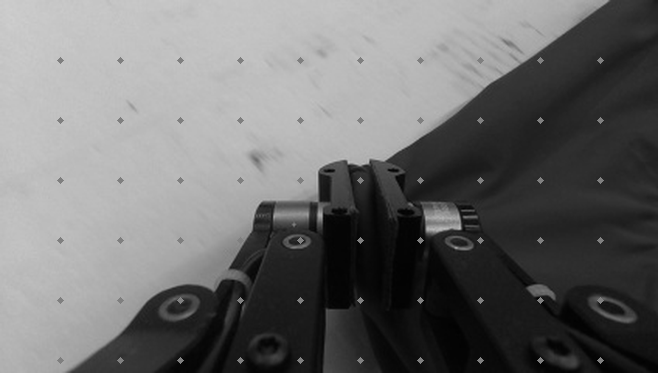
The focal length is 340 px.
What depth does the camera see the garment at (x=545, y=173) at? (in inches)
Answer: Roughly 6.5 inches from the viewpoint.
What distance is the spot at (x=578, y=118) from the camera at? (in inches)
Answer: Roughly 7.4 inches.
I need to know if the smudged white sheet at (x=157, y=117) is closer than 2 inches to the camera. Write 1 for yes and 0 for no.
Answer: 0
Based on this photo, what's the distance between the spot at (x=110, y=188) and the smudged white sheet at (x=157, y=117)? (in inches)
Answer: I get 1.4 inches.
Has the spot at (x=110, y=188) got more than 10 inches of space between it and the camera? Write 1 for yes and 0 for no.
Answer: 0
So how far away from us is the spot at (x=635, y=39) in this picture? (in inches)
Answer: It's 8.6 inches away.
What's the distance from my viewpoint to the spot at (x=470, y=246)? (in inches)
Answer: Somewhere near 2.9 inches.
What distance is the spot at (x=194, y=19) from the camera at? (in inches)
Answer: That's 7.0 inches.
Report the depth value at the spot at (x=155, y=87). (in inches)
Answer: I'd estimate 5.9 inches.
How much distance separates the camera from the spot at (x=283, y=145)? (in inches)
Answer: Somewhere near 5.7 inches.
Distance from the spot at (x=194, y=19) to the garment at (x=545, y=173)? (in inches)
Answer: Around 7.7 inches.
